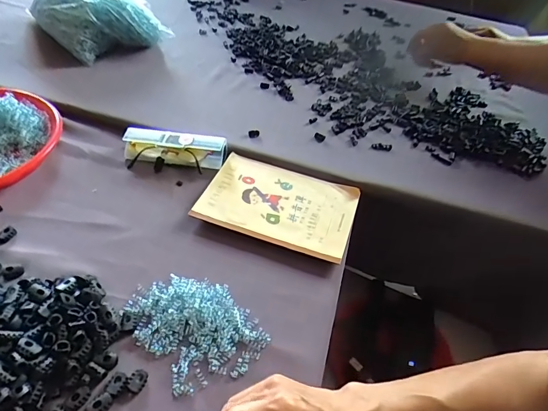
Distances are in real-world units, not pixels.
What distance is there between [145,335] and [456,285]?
1.867ft

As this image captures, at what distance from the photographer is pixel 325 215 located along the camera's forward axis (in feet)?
1.83

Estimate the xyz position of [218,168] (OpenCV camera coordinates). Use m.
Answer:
(-0.085, -0.057, 0.612)

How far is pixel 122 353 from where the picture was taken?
1.341 ft

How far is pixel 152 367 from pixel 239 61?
2.145 feet

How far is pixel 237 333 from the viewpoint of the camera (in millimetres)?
432

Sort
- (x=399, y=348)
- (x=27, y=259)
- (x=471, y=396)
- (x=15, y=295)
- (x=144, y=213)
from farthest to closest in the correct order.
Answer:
1. (x=399, y=348)
2. (x=144, y=213)
3. (x=27, y=259)
4. (x=15, y=295)
5. (x=471, y=396)

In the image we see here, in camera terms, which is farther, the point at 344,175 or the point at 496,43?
the point at 496,43

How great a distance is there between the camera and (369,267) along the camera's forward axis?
739 mm

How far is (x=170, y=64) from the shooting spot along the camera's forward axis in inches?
31.39

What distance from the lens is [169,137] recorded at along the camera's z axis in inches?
24.27

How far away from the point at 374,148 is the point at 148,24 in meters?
0.52

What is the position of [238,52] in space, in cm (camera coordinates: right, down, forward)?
(-7.9, -33.7, 88.0)

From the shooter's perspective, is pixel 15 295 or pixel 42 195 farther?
pixel 42 195

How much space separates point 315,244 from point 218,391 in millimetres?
215

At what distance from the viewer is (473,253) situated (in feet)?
2.12

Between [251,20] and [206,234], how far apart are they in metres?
0.72

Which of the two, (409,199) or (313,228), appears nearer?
(313,228)

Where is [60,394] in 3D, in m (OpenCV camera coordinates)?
(-0.202, 0.179, 0.378)

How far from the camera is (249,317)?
17.62 inches

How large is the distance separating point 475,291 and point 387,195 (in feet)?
0.99

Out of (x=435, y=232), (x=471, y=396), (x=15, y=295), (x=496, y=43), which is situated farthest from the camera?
(x=496, y=43)

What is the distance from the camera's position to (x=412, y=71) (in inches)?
35.31
